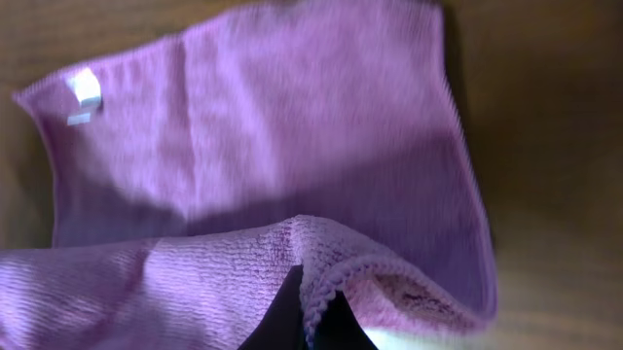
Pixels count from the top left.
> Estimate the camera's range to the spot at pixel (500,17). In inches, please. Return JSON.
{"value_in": 5.1}
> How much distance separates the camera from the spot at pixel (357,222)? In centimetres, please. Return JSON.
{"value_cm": 14.8}
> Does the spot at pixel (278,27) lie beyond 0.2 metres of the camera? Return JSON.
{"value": false}
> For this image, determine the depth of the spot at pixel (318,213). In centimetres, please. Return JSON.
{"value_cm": 15.6}
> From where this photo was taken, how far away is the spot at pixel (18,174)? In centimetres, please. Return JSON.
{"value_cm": 27.9}
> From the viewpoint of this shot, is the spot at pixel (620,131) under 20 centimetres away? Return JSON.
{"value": true}
